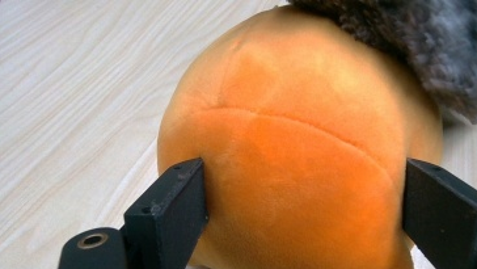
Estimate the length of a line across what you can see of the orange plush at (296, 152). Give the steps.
Actual span: about 8.0 cm
Opposite edges: (165, 114), (403, 184)
Span in pixels = sqrt((403 - 165)^2 + (184 - 114)^2) = 248 px
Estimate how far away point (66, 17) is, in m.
0.285
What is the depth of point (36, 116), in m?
0.208
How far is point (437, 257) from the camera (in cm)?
7.7
